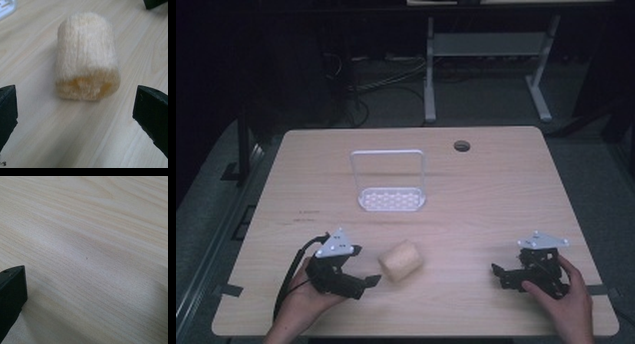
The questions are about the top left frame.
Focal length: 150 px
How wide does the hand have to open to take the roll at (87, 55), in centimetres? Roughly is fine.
approximately 5 cm
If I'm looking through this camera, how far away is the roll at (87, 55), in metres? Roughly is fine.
approximately 0.12 m
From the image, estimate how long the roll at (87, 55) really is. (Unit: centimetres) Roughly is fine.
approximately 9 cm
